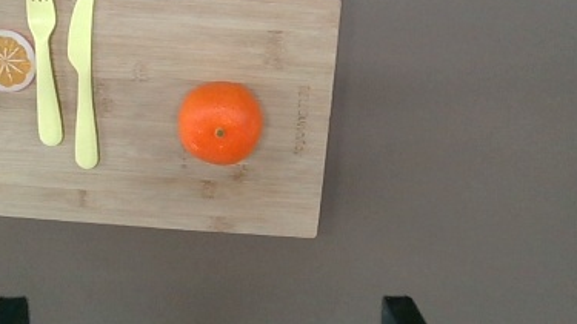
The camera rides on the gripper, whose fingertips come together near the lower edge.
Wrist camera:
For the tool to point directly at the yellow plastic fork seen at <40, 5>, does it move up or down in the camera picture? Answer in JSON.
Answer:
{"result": "up"}
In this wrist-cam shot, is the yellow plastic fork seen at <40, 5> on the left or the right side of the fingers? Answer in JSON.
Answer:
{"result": "left"}
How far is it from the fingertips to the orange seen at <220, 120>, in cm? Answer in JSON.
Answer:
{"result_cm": 34.6}
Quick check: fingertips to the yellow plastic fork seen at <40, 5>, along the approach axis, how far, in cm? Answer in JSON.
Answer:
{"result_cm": 38.5}
